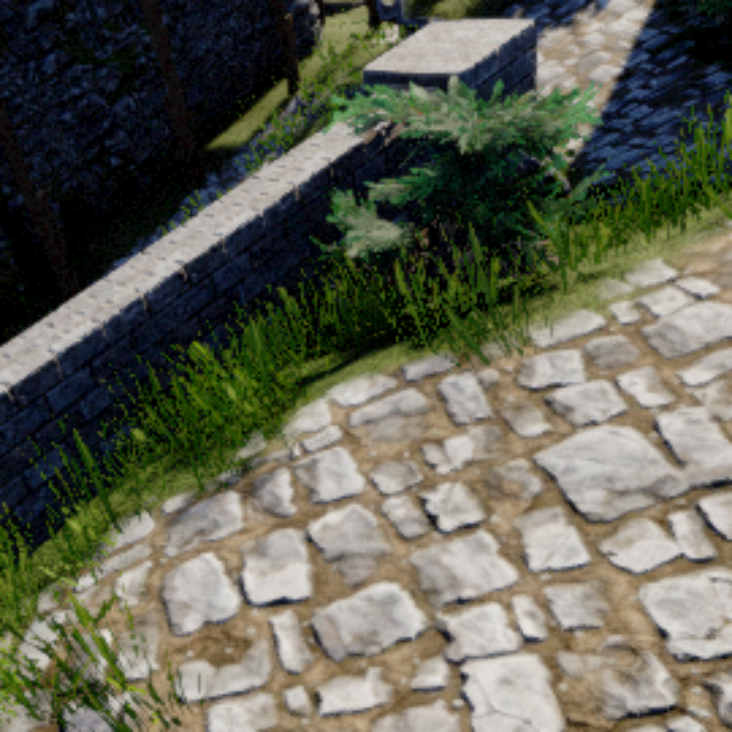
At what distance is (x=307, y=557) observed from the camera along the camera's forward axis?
350 centimetres

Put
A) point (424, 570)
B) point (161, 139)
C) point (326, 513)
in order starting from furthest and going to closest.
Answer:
point (161, 139)
point (326, 513)
point (424, 570)

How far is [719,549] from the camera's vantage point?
327cm

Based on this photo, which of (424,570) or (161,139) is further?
(161,139)

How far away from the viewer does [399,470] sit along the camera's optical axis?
3.86 metres

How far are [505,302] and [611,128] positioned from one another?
250 inches

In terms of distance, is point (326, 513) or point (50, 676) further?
point (326, 513)

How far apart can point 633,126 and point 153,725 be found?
9.08 meters

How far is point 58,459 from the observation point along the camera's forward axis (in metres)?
5.50

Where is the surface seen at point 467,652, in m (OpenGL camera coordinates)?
(0.34, -1.00, -3.03)

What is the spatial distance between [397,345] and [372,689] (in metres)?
2.40

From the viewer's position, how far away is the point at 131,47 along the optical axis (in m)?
19.2

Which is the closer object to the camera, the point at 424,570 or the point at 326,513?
the point at 424,570

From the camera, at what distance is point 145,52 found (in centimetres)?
1958

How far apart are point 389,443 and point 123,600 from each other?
1.38m

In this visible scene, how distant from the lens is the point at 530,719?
277 cm

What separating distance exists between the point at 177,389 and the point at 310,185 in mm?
2396

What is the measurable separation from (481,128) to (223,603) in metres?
2.94

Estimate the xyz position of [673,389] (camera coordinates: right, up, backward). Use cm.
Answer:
(123, -14, -403)

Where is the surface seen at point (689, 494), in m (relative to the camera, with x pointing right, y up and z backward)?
(1.15, -0.51, -3.50)

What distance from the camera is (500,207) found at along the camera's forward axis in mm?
5790

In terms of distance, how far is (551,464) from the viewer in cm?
375

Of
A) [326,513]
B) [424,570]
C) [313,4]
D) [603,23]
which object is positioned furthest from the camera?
[313,4]
